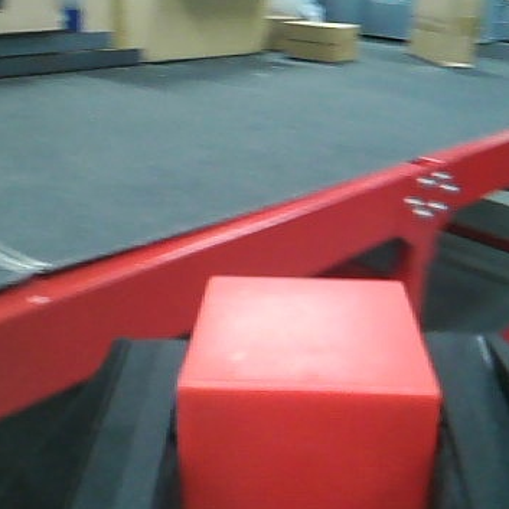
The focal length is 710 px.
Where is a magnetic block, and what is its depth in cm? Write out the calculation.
Location: (307, 423)
Endpoints: (176, 418), (439, 418)
Span in pixels = 439 - 176 = 263 px
Real span ~ 3.4 cm
Depth = focal length * real span / span in pixels = 710 * 3.4 / 263 = 9.2 cm
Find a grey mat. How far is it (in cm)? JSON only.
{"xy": [124, 157], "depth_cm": 101.8}
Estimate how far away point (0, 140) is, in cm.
107.2
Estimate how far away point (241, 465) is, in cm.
9.4
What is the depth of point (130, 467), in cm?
8.4
